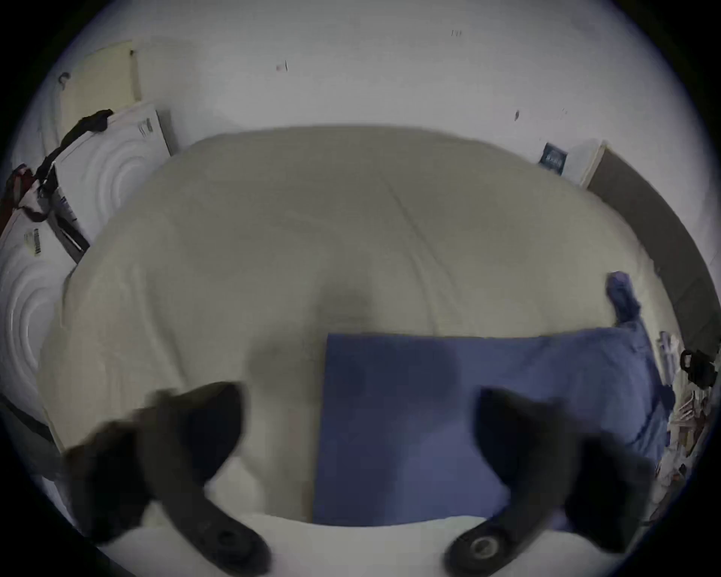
- The spot at pixel [467, 155] is how far from the camera (m)? Number only.
= 0.452
- The spot at pixel [341, 353] — depth (m)? Number only.
= 0.154
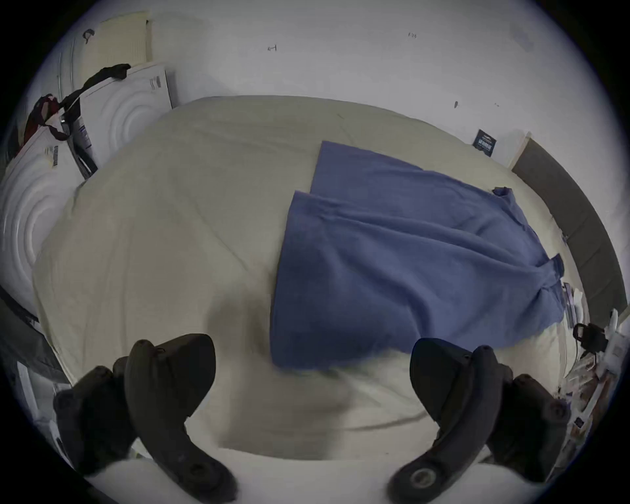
- The spot at pixel [249, 141] is how far from the camera (m)? Number only.
= 0.293
- The spot at pixel [342, 159] — depth (m)? Number only.
= 0.275
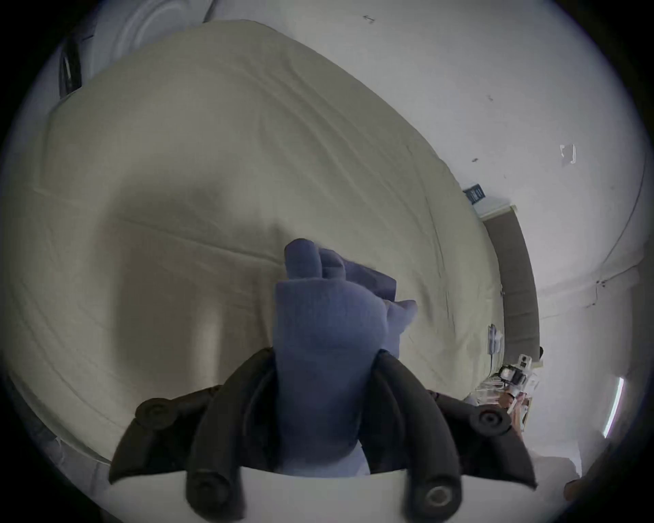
- The spot at pixel [416, 230] is how far from the camera (m)? Number only.
= 0.357
- The spot at pixel [472, 134] — depth (m)? Number only.
= 0.708
